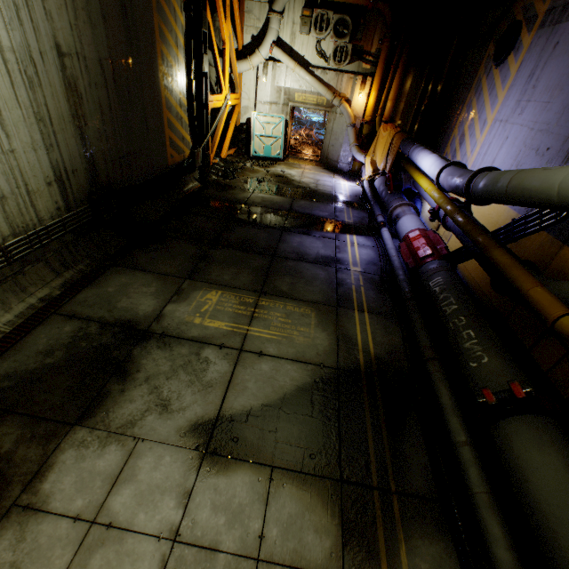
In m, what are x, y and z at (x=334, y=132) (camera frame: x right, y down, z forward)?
(2.53, -7.64, 14.34)

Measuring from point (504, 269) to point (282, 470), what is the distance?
3.84m

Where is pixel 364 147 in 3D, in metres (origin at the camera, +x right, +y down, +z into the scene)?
(3.89, -6.71, 13.89)

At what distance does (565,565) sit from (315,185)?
38.7 feet

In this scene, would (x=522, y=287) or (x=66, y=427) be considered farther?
(x=522, y=287)

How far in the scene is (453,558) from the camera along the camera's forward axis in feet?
8.71

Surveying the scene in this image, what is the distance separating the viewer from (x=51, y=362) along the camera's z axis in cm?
376

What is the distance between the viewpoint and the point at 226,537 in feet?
8.43

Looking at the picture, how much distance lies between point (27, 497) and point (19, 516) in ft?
0.46

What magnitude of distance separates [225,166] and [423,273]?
9.92 meters

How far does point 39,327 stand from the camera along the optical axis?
13.8 ft

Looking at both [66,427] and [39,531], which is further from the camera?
[66,427]

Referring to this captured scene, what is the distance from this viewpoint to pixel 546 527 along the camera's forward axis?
253 cm

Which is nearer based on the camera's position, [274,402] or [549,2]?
[274,402]

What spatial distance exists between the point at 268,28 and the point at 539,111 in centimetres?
1147

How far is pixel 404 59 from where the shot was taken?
11.8 metres

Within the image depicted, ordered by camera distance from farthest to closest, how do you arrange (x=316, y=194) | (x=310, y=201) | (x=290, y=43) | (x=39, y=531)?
(x=290, y=43)
(x=316, y=194)
(x=310, y=201)
(x=39, y=531)

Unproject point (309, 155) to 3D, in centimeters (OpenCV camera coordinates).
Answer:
(149, -762, 1677)

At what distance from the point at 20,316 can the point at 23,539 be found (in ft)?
10.1

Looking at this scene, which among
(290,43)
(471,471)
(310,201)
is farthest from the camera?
(290,43)

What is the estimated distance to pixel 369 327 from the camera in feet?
16.9

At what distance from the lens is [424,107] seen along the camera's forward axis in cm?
1119

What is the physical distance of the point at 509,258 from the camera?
3.96 meters
